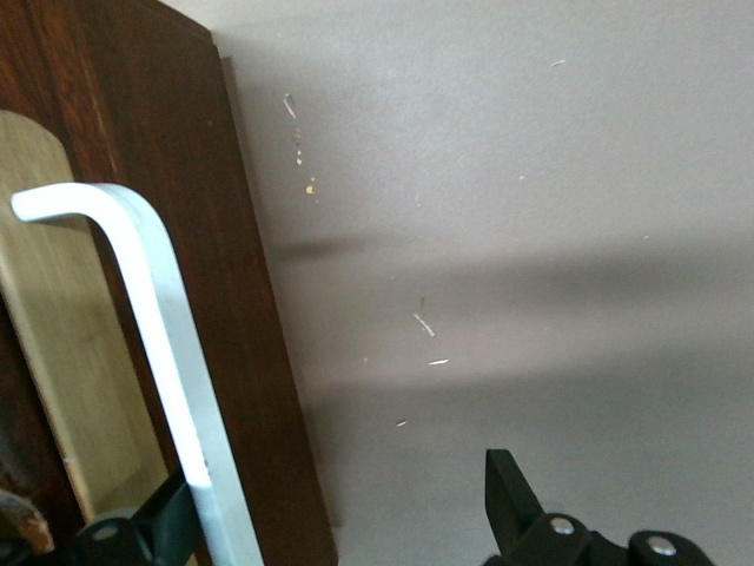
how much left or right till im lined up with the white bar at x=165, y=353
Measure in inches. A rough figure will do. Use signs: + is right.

-2

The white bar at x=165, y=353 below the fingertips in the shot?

no

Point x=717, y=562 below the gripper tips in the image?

yes

